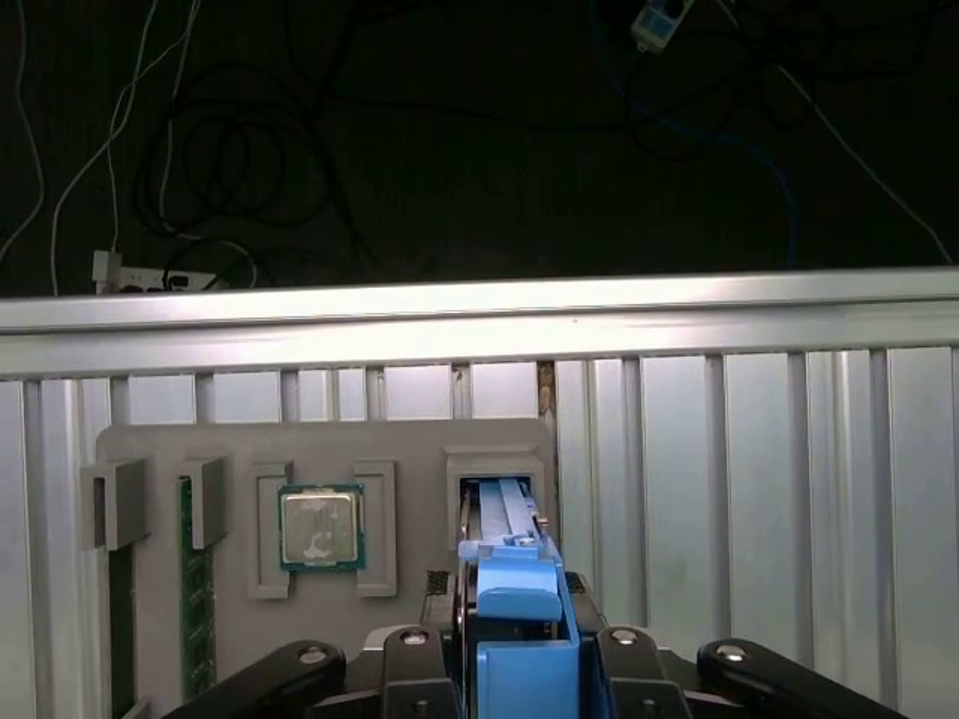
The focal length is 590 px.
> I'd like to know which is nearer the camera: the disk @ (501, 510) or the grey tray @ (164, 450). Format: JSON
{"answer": "disk"}
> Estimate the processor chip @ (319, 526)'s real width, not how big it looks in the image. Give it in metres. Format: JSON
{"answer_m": 0.04}
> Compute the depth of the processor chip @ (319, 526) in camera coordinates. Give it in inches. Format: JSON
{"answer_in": 10}
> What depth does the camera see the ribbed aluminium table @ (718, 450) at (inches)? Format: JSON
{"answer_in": 11}
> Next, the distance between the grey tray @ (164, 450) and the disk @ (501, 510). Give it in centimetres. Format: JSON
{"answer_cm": 17}
